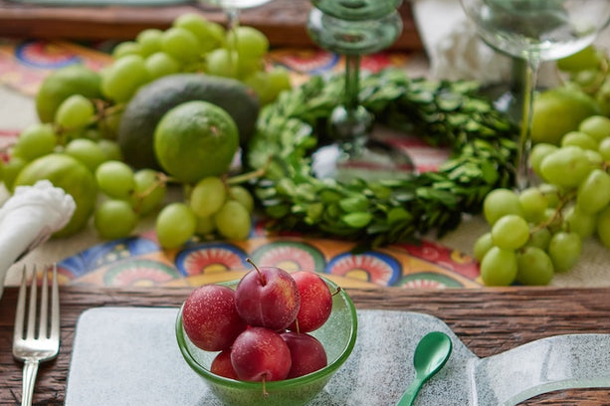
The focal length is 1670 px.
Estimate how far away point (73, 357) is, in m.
1.051
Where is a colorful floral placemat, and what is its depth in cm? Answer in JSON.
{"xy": [96, 55], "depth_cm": 142.1}
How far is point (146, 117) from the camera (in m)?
1.225
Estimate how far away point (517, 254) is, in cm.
114.9
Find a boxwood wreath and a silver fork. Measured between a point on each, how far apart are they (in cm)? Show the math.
Boxwood wreath: at (381, 197), depth ~ 119.2 cm
Silver fork: at (31, 356), depth ~ 105.5 cm
Gap in the image plane ~ 25.5 cm
Depth gap = 119.2 - 105.5 = 13.7 cm
Straight-line distance = sqrt(gap in the image plane**2 + depth gap**2) = sqrt(25.5**2 + 13.7**2) = 28.9 cm
